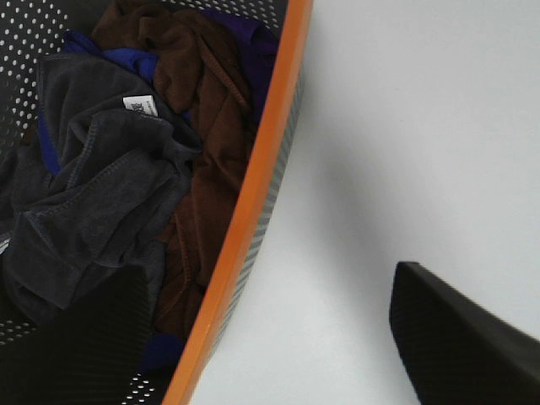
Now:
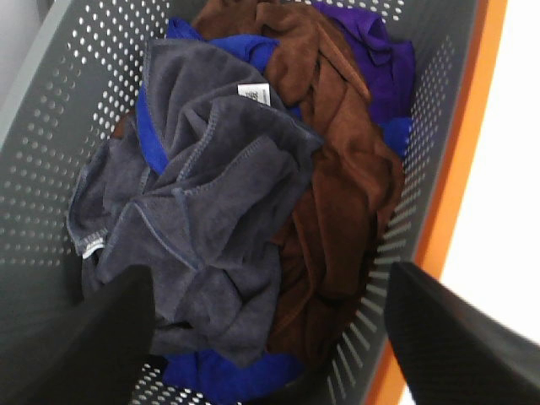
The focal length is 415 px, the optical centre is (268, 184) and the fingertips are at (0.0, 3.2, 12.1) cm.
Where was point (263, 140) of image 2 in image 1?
[132, 155]
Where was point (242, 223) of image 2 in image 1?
[121, 227]
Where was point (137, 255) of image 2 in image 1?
[35, 255]
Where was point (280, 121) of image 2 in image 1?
[164, 130]
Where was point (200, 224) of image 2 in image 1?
[73, 233]
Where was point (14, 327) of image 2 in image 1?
out of view
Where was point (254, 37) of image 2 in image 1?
[135, 52]
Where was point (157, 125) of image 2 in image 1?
[51, 136]
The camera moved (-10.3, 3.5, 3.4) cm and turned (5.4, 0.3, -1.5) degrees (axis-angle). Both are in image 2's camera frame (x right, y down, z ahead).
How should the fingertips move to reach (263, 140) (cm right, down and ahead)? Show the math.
In image 1: (132, 155)
Lens distortion: small
With the camera's turn undone = (132, 155) rotated by (-5.4, -0.3, 1.5) degrees = (130, 191)
Disparity in x = 130 - 263 = -133 px
Pixels from centre = 130 - 268 = -138 px
Depth = (focal length · move right - pixels from centre · move ahead) / disparity = (415 · (-10.3) - (-138) · 3.4) / (-133) = (-4274.5 - (-469.2)) / (-133) = -3805.3 / (-133) = 28.6 cm
Right of the camera = (x - centre x) · depth / focal length = (263 - 268) · 28.6 / 415 = -0.3 cm
Down from the camera = (y - centre y) · depth / focal length = (140 - 184) · 28.6 / 415 = -3.0 cm
From the fingertips = (right, down, depth) - fingertips = (-0.3, -3.0, 28.6) - (0.0, 3.2, 12.1) = (-0.3, -6.2, 16.5) cm
Between the fingers? no
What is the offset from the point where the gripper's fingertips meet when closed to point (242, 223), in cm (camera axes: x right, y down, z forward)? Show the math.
In image 1: (121, 227)
Lens distortion: small
With the camera's turn undone = (121, 227) rotated by (-5.4, -0.3, 1.5) degrees = (115, 263)
Disparity in x = 115 - 242 = -127 px
Pixels from centre = 115 - 268 = -153 px
Depth = (focal length · move right - pixels from centre · move ahead) / disparity = (415 · (-10.3) - (-153) · 3.4) / (-127) = (-4274.5 - (-520.2)) / (-127) = -3754.3 / (-127) = 29.6 cm
Right of the camera = (x - centre x) · depth / focal length = (242 - 268) · 29.6 / 415 = -1.9 cm
Down from the camera = (y - centre y) · depth / focal length = (223 - 184) · 29.6 / 415 = 2.8 cm
From the fingertips = (right, down, depth) - fingertips = (-1.9, 2.8, 29.6) - (0.0, 3.2, 12.1) = (-1.9, -0.4, 17.5) cm
Between the fingers? no
